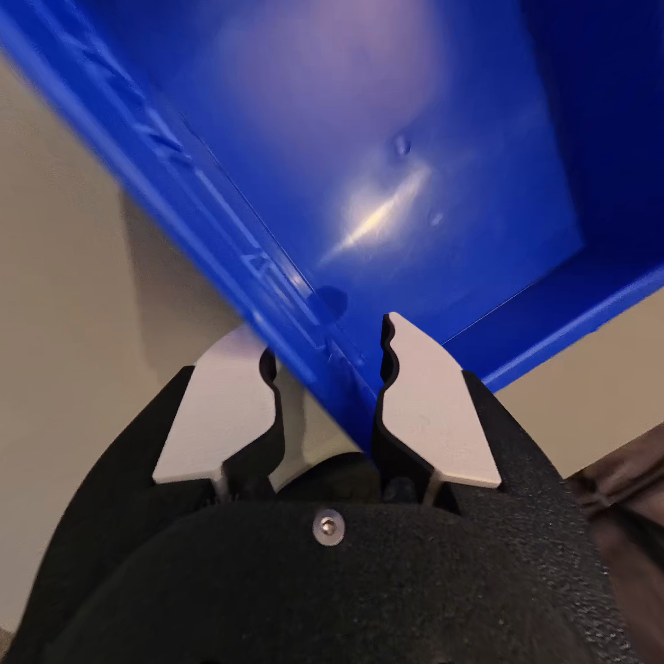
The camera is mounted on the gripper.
[INFO] depth of the blue bin at pixel (395, 144) (millimeters): 164
[INFO] lens-to-beige table at pixel (54, 287) distance (millimeters): 163
[INFO] the surface at (18, 5) or the surface at (377, 472) in front: surface at (18, 5)
[INFO] 3D dist the blue bin at pixel (395, 144) to the beige table at pixel (54, 287) (millimeters): 217
